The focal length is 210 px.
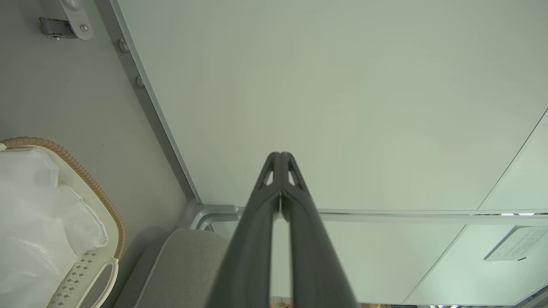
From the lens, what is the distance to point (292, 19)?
469 mm

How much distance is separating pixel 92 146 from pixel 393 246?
118.7 centimetres

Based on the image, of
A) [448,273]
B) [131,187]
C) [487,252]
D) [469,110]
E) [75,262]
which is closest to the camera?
[75,262]

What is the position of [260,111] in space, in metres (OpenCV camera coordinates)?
(-0.041, -0.108, 0.613)

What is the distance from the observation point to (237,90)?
0.581 m

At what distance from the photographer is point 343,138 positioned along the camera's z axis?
640mm

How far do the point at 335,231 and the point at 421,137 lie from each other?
53.6 centimetres

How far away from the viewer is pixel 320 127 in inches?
24.62

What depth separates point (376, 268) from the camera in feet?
3.528

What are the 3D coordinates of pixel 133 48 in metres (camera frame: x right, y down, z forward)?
(-0.374, -0.262, 0.537)

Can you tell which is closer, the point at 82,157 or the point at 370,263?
the point at 82,157

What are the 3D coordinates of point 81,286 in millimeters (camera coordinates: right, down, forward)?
(-359, 258, 361)

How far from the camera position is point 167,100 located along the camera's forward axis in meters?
0.616

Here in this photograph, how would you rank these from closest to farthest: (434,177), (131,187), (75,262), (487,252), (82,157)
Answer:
(75,262) < (82,157) < (131,187) < (434,177) < (487,252)

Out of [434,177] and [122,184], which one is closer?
[122,184]

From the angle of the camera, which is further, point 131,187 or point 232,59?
point 131,187

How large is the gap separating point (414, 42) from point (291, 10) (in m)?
0.287

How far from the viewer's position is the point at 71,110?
449 mm

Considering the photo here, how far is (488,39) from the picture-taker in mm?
442

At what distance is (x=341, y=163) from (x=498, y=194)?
589 mm

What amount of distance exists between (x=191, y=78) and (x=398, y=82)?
54.6cm

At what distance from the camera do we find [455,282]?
115.3cm

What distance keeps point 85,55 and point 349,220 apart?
1015 mm
